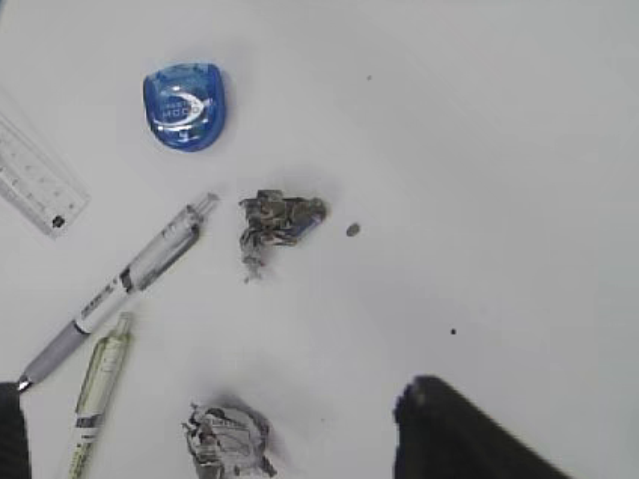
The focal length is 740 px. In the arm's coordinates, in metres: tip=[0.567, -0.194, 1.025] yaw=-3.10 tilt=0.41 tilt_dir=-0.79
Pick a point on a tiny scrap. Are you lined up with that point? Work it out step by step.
Tiny scrap: at (278, 220)
Going straight down, the gripper lands at: (339, 238)
Error right in the picture ≈ -0.027 m
Error up in the picture ≈ 0.009 m
Picture right, in the arm's axes = (cos(yaw), sin(yaw)) = (cos(-3.10), sin(-3.10)) = (-0.999, -0.042)
Picture up, in the arm's axes = (-sin(yaw), cos(yaw)) = (0.042, -0.999)
Move = error right · picture right + error up · picture up = -0.027 · (-0.999, -0.042) + 0.009 · (0.042, -0.999) = (0.027, -0.008) m
New position = tip + move = (0.567, -0.194) + (0.027, -0.008) = (0.594, -0.202) m
Length of the move = √(0.027² + (-0.008)²) = 0.028 m
Lined up (within 0.02 m)? 0.028 ≥ 0.02, so no
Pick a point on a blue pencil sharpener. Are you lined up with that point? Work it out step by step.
Blue pencil sharpener: at (184, 94)
Going straight down, the gripper lands at: (339, 238)
Error right in the picture ≈ -0.071 m
Error up in the picture ≈ 0.067 m
Picture right, in the arm's axes = (cos(yaw), sin(yaw)) = (cos(-3.10), sin(-3.10)) = (-0.999, -0.042)
Picture up, in the arm's axes = (-sin(yaw), cos(yaw)) = (0.042, -0.999)
Move = error right · picture right + error up · picture up = -0.071 · (-0.999, -0.042) + 0.067 · (0.042, -0.999) = (0.074, -0.064) m
New position = tip + move = (0.567, -0.194) + (0.074, -0.064) = (0.641, -0.258) m
Length of the move = √(0.074² + (-0.064)²) = 0.098 m
Lined up (within 0.02 m)? 0.098 ≥ 0.02, so no
